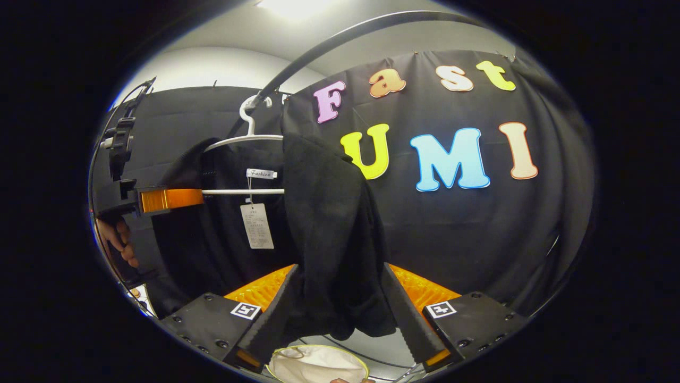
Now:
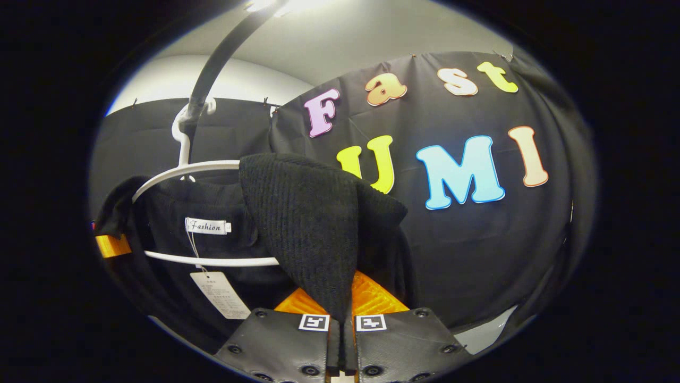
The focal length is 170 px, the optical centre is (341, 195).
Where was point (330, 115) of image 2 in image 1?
[336, 104]
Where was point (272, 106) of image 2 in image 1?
[284, 94]
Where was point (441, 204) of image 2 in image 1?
[429, 186]
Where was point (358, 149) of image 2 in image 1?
[359, 134]
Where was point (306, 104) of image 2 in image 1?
[315, 93]
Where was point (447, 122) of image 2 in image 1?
[440, 115]
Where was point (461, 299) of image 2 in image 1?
[447, 274]
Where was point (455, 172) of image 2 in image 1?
[443, 159]
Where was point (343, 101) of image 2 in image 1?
[348, 92]
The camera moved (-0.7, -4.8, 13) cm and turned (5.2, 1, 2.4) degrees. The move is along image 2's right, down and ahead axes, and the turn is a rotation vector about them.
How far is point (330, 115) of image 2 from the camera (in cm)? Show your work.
Match in image 1: (336, 104)
Lens distortion: too large to triangulate
Estimated depth ≈ 95.3 cm
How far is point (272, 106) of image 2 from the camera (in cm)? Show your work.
Match in image 1: (284, 94)
Lens distortion: too large to triangulate
Estimated depth ≈ 125.9 cm
